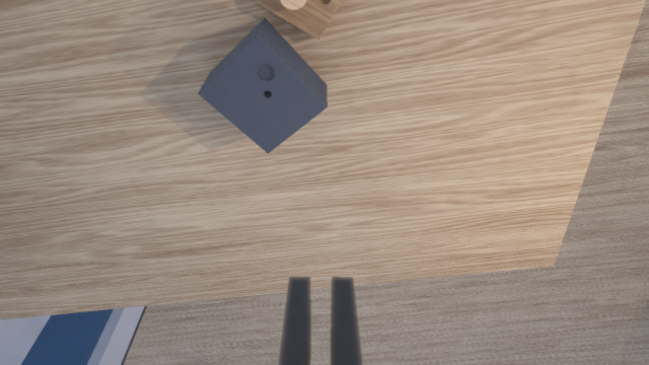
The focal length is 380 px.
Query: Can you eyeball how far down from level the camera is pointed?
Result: about 51°
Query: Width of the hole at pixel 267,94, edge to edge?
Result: about 0.8 centimeters
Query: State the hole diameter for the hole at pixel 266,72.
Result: about 1.7 centimeters
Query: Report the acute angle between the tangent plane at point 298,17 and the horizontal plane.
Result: about 0°
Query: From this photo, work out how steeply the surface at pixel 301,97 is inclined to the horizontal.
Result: about 0°
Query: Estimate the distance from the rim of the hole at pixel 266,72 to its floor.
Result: about 0.3 centimeters
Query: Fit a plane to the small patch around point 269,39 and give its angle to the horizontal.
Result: about 89°
